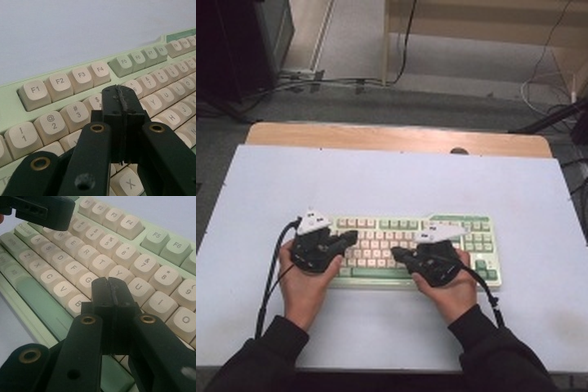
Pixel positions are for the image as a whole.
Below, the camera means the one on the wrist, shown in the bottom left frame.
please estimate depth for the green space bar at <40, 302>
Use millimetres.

137 millimetres.

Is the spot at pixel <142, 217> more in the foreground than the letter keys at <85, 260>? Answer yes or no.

No.

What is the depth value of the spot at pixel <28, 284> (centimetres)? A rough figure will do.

15 centimetres.

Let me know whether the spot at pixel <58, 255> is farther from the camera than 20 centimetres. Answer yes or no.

No.

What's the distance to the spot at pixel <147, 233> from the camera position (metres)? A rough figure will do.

0.15 metres.

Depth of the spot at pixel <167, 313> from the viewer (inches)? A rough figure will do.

5 inches.

